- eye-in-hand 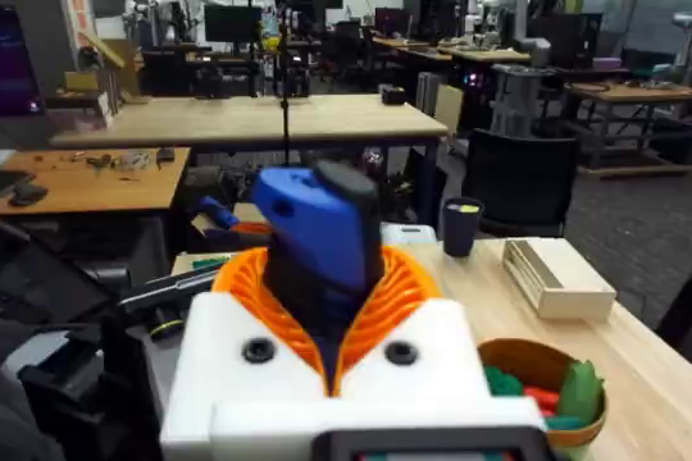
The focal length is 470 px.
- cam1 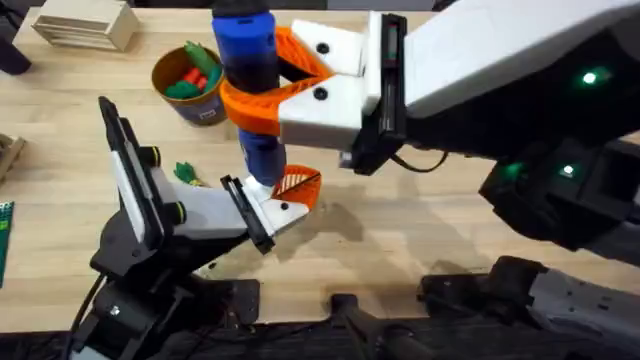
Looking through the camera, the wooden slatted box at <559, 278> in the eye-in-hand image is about 768 millimetres away.
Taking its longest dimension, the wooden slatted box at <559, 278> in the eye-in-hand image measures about 199 millimetres.
